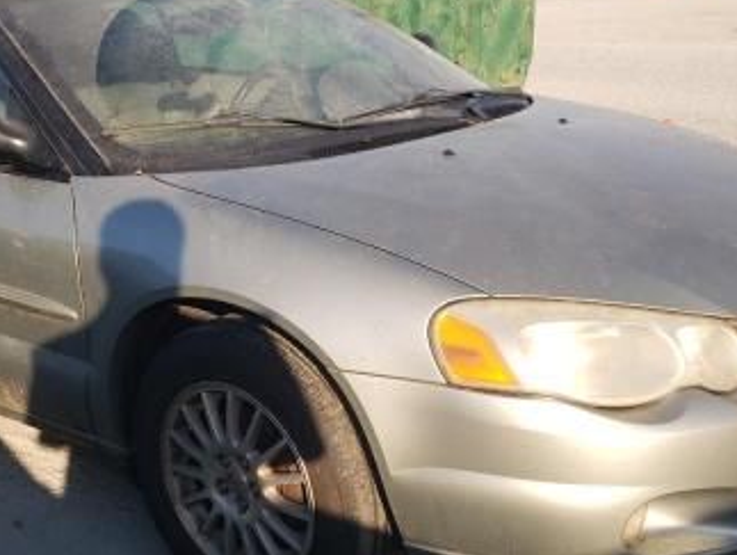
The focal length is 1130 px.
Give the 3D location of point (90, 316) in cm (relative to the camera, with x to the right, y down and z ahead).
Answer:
(-71, 10, 284)

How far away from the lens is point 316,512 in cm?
253

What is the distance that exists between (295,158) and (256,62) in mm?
612

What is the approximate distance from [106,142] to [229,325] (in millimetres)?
671

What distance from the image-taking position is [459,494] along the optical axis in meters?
2.36

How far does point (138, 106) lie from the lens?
10.2 ft

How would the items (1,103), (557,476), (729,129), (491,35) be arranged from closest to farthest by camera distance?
1. (557,476)
2. (1,103)
3. (491,35)
4. (729,129)

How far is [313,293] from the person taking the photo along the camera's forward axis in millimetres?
2464

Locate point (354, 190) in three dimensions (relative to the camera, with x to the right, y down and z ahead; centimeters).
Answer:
(-3, -20, 270)

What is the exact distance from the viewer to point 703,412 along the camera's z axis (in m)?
2.32

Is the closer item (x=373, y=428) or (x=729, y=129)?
(x=373, y=428)

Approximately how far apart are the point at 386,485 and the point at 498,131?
122cm

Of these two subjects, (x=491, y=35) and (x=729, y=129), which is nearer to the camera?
(x=491, y=35)

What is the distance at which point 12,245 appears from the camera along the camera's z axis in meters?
2.96

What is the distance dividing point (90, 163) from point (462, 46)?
4600 mm

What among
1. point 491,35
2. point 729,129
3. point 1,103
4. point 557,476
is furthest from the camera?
point 729,129

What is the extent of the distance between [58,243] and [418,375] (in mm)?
1077

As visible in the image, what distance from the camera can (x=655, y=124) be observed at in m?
3.61

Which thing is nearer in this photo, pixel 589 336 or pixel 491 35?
pixel 589 336

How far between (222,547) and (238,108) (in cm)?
122

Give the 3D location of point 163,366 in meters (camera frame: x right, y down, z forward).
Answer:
(-0.50, 0.22, 2.74)

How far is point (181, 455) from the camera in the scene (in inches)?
111

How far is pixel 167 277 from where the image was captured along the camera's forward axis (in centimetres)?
267
